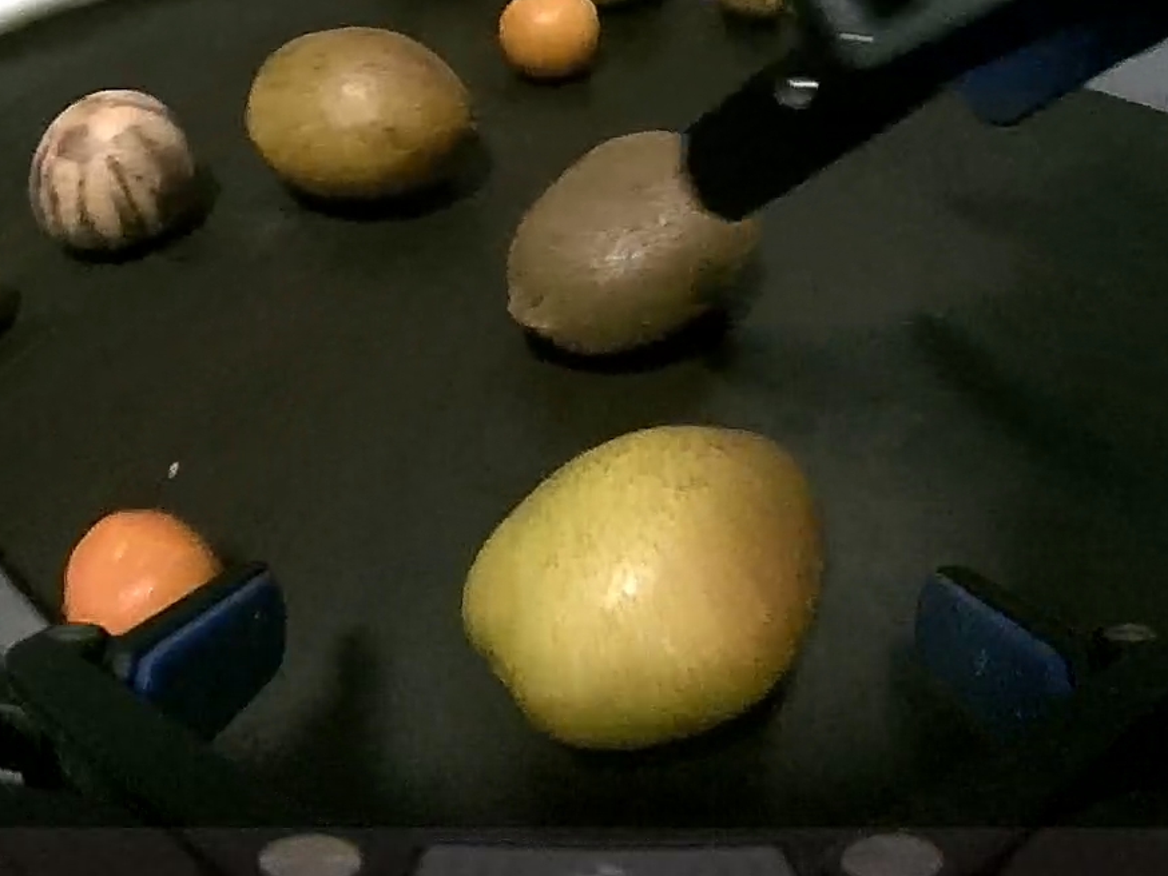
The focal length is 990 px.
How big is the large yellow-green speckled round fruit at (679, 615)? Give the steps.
Real span ≈ 5.2 cm
Endpoints: (567, 462), (748, 710)
Apparent span = √((748 - 567)² + (710 - 462)²) = 307 px
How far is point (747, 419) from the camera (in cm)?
24.1
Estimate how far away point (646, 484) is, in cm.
16.1
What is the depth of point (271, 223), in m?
0.30
